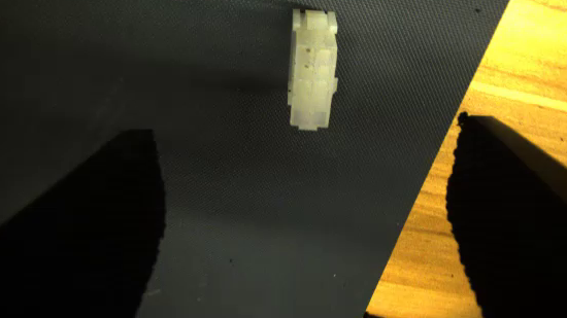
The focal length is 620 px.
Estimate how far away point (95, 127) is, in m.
0.185
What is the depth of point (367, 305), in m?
0.219
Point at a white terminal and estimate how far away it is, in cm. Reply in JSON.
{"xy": [317, 110], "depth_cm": 16.9}
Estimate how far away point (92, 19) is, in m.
0.170
